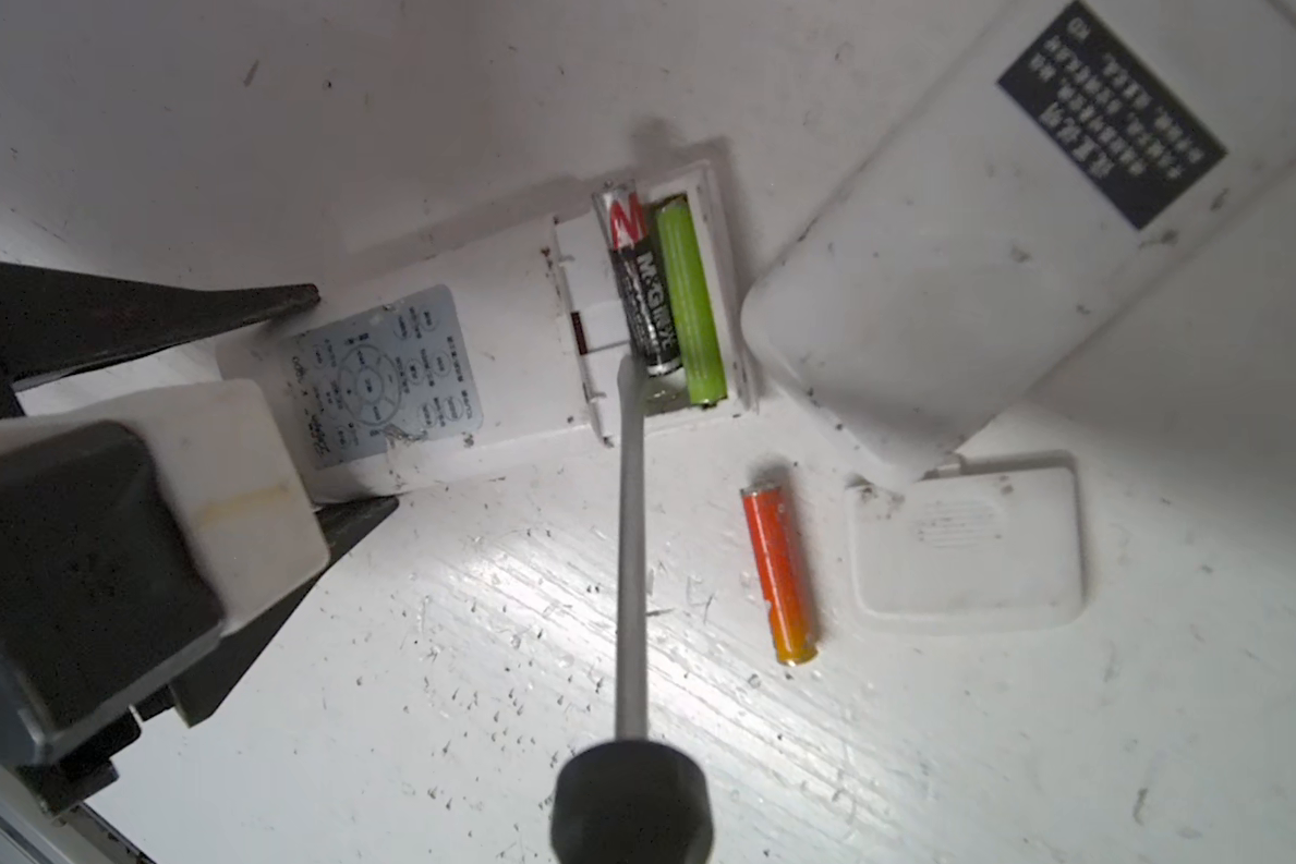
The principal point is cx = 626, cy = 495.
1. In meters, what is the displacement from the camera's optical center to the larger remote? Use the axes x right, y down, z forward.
(0.080, -0.053, 0.137)
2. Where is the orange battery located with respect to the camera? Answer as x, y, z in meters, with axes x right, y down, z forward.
(0.035, 0.013, 0.177)
